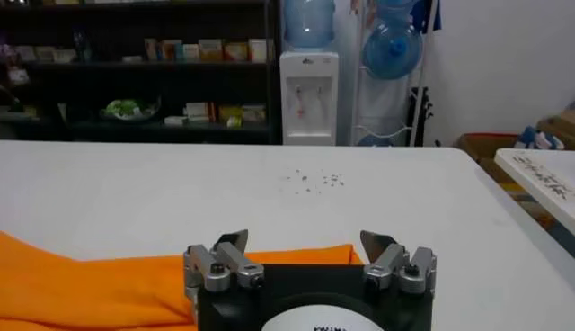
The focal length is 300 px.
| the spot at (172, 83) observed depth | 1.97 m. |
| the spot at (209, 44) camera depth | 1.75 m. |
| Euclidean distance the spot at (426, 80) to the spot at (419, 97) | 0.38 m. |
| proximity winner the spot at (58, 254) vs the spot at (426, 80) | The spot at (58, 254). |
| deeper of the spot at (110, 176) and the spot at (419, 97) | The spot at (419, 97). |
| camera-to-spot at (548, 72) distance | 1.71 m. |
